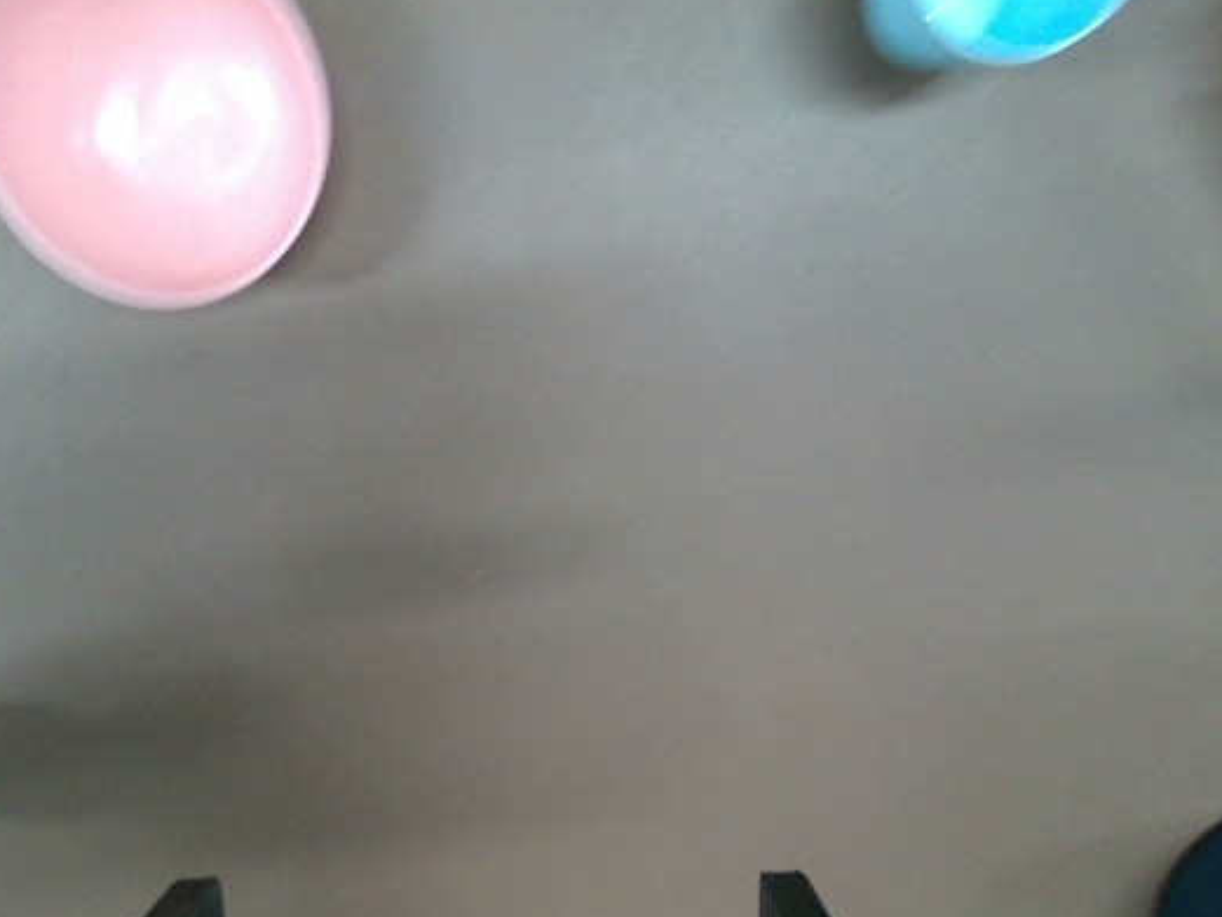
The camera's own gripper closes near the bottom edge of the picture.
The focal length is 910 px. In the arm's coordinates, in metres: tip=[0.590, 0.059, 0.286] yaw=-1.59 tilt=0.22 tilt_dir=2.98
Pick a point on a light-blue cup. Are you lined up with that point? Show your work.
Light-blue cup: pixel (922, 29)
Where the gripper would land: (546, 480)
Error right in the picture ≈ 0.141 m
Error up in the picture ≈ 0.181 m
Picture right, in the arm's axes = (cos(yaw), sin(yaw)) = (cos(-1.59), sin(-1.59)) = (-0.019, -1.000)
Picture up, in the arm's axes = (-sin(yaw), cos(yaw)) = (1.000, -0.019)
Move = error right × picture right + error up × picture up = 0.141 × (-0.019, -1.000) + 0.181 × (1.000, -0.019) = (0.178, -0.144) m
Target = tip + move = (0.590, 0.059) + (0.178, -0.144) = (0.768, -0.085) m
Distance to move = √(0.178² + (-0.144)²) = 0.229 m
Lined up (within 0.02 m)? 0.229 ≥ 0.02, so no
